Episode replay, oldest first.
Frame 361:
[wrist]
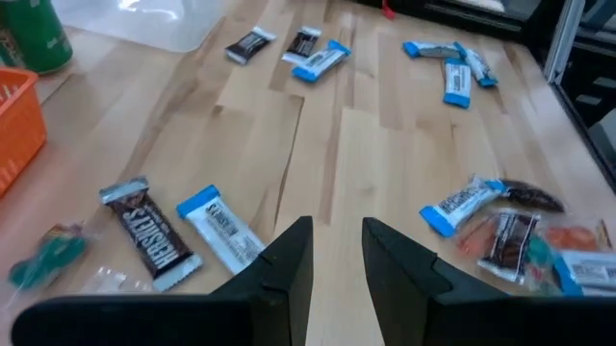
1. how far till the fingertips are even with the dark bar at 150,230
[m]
0.094
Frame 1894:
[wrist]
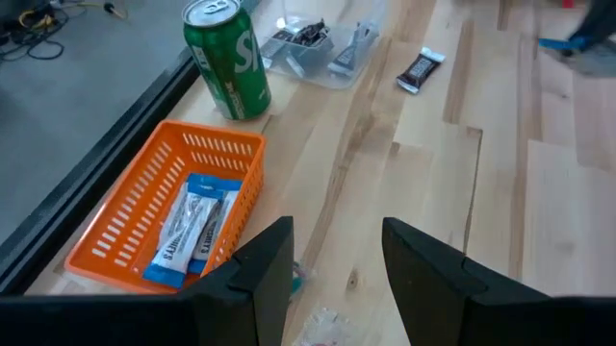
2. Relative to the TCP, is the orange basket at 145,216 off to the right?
no
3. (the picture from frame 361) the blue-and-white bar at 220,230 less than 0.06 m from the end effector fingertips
no
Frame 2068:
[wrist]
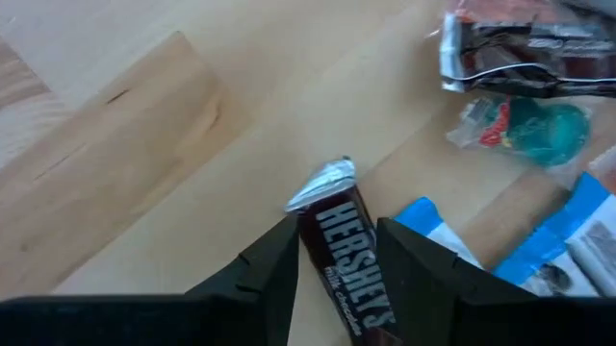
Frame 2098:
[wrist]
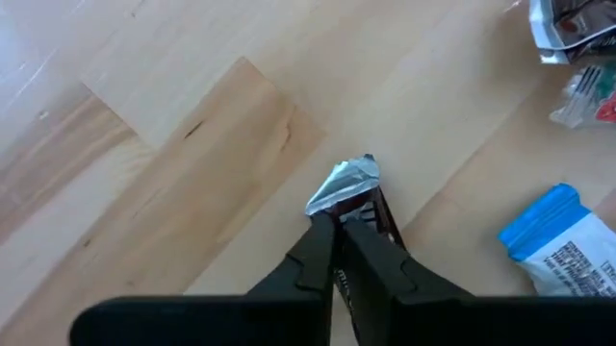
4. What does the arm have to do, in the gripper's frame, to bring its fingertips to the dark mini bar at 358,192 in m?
right by 0.006, up by 0.013, forward by 0.003
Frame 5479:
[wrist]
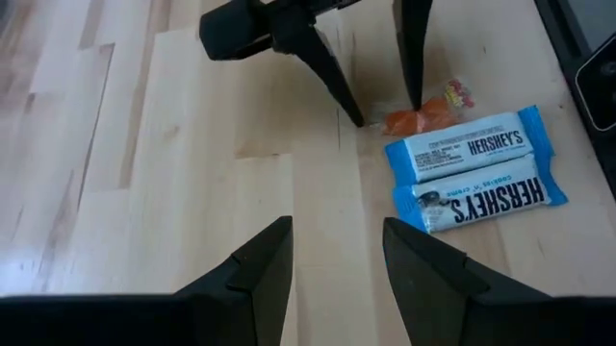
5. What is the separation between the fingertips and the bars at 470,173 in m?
0.115
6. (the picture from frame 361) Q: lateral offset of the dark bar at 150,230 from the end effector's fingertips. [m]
left by 0.124
